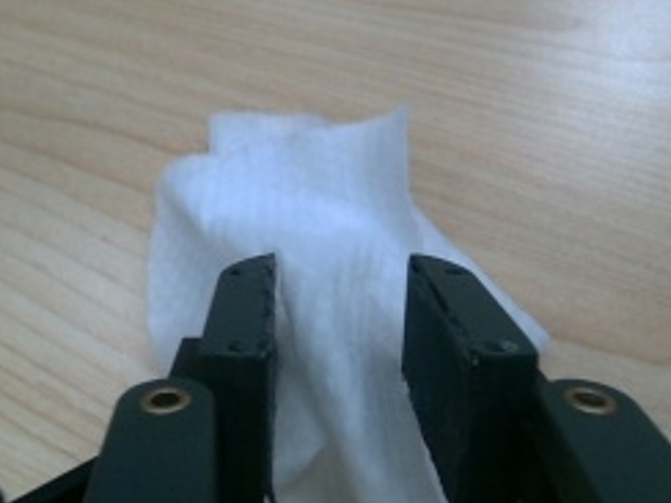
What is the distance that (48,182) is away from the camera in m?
0.160

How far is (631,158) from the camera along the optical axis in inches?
6.50

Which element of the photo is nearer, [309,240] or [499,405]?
[499,405]

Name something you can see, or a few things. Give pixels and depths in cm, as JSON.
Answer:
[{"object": "white wipe", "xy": [317, 229], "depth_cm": 12.8}]

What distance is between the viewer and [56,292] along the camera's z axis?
0.141 metres

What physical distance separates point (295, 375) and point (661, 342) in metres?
0.083

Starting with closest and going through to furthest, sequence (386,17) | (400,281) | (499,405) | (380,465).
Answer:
(499,405) < (380,465) < (400,281) < (386,17)

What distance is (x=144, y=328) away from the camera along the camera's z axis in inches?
5.31

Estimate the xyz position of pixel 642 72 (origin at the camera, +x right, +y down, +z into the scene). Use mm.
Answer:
(89, -52, 183)

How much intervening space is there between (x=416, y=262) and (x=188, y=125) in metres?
0.100

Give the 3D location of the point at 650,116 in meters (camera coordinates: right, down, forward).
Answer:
(0.087, -0.037, 0.173)

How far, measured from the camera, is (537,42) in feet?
0.624

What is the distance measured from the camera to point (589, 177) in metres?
0.162

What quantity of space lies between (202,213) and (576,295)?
8.9 cm

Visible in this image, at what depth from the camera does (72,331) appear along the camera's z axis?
136 mm

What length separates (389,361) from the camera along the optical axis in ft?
0.366

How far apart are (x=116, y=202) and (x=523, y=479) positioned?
123mm

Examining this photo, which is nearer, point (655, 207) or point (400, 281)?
point (400, 281)
